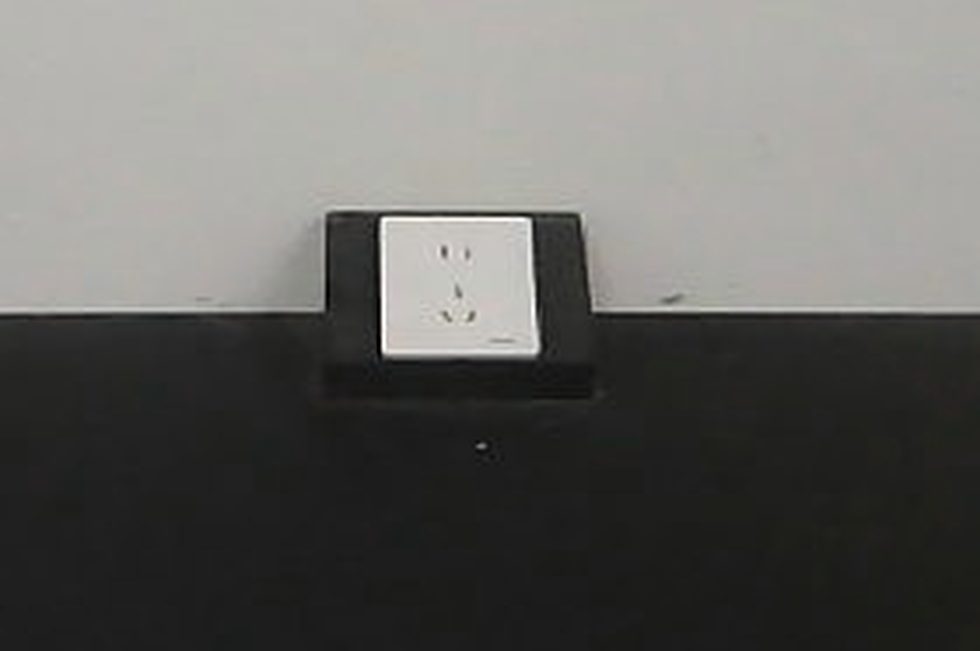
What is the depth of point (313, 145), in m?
0.971
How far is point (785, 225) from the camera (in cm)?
98.9
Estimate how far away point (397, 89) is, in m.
0.958
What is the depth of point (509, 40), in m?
0.943
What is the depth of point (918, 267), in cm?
100.5
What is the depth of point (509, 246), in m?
0.951
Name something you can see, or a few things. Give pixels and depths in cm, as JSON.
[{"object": "black socket mounting box", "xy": [355, 362], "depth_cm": 92.5}]
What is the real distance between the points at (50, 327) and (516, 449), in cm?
28.8
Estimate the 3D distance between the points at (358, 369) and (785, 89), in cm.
28.1
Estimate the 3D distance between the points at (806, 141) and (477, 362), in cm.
22.5
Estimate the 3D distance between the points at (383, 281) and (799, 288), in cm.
25.1
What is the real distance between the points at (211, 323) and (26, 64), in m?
0.188
